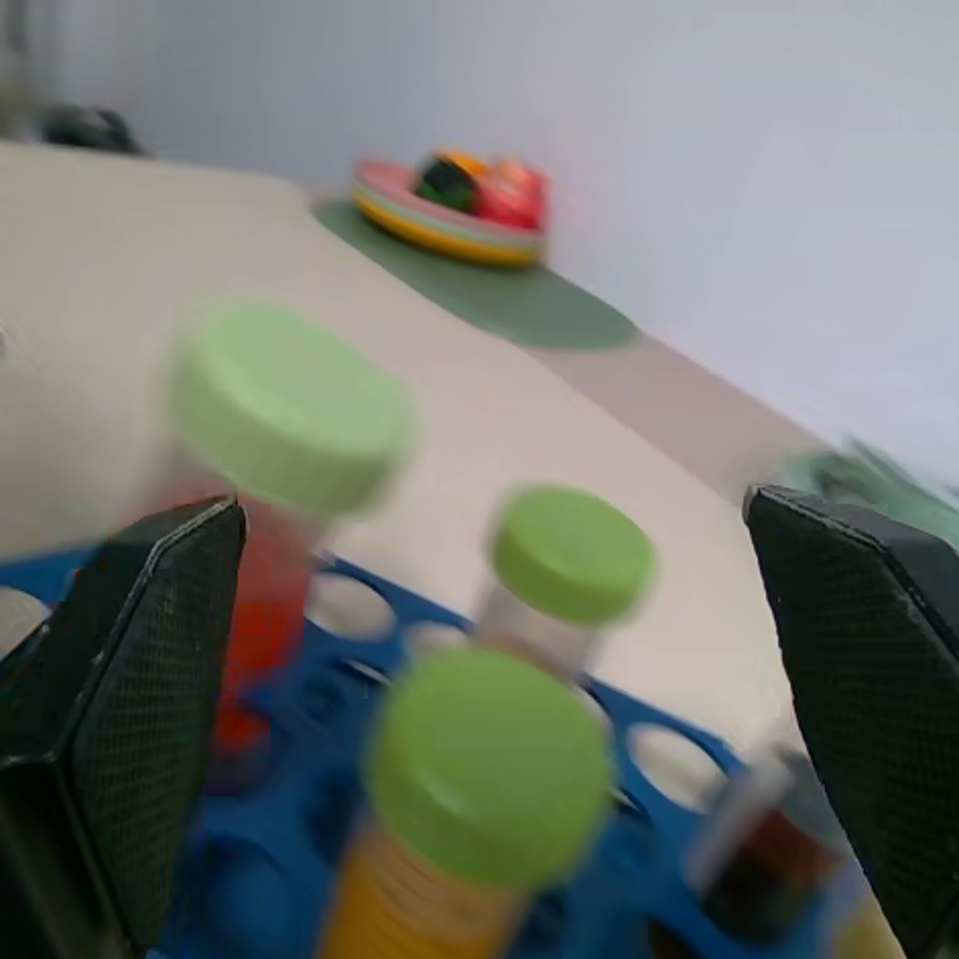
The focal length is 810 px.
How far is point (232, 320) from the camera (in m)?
0.11
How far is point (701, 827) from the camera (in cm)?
19.9
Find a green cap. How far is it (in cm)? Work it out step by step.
Location: (488, 756)
Edge pixels: (377, 732), (607, 808)
Size in pixels = sqrt((607 - 377)**2 + (808 - 732)**2) = 242 px
True size ~ 3.3 cm
Distance = focal length * true size / size in pixels = 810 * 3.3 / 242 = 11.0 cm
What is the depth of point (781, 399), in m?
0.65
